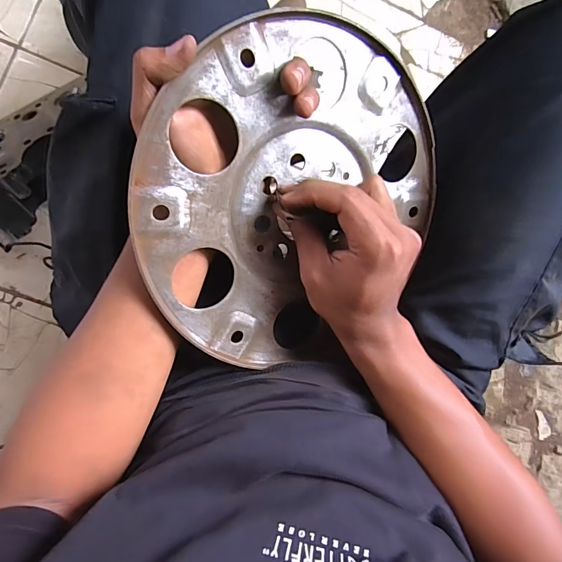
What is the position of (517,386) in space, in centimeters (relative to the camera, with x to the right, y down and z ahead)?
(51.5, 22.9, 85.3)

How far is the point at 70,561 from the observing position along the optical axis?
21.1 cm

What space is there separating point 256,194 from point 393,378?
17.7 cm

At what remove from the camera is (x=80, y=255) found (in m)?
0.323

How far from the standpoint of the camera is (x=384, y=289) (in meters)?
0.276

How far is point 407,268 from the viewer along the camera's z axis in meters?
0.285

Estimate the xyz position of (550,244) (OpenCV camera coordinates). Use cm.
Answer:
(22.5, -3.0, 32.8)

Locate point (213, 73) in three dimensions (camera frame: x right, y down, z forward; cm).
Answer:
(-4.4, -13.3, 25.1)

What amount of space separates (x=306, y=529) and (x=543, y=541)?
19.5cm

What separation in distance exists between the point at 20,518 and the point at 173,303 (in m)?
0.165

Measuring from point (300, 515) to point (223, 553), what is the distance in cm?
5.3

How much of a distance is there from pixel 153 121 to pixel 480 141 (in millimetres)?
270

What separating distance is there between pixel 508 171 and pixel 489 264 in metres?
0.077

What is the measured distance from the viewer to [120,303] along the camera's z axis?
0.906 feet

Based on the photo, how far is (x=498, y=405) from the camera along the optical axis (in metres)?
0.839

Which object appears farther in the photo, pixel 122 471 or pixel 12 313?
pixel 12 313

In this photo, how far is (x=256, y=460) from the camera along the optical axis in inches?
10.46

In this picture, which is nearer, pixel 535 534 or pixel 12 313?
pixel 535 534

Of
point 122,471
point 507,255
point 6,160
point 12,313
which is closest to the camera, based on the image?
point 122,471

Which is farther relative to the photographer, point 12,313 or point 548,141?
point 12,313

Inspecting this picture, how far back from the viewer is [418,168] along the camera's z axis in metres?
0.357

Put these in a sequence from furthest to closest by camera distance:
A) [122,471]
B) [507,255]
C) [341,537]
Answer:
[507,255] > [122,471] > [341,537]

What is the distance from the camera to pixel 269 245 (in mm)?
313
